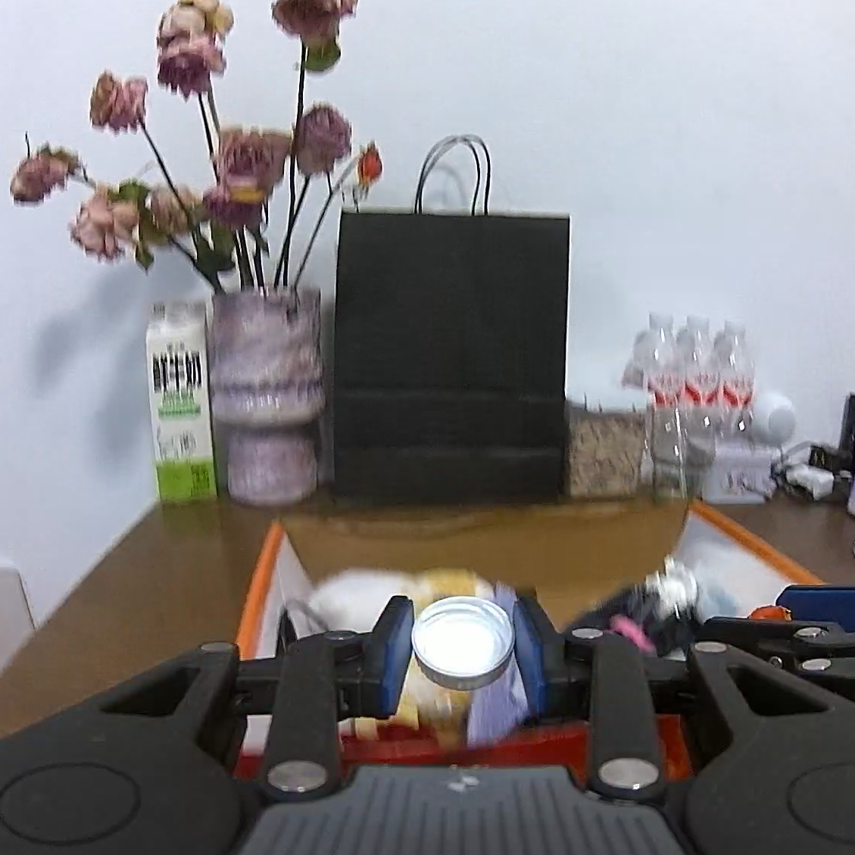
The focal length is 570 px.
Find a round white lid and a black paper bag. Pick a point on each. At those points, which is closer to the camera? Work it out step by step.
Round white lid: pixel (464, 641), depth ≈ 14.7 cm
Black paper bag: pixel (451, 359), depth ≈ 59.5 cm
Comparison: 14.7 < 59.5
Closer: round white lid
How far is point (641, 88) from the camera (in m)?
0.620
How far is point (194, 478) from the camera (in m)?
0.607
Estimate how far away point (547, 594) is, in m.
0.430
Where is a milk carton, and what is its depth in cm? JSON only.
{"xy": [182, 404], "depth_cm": 58.2}
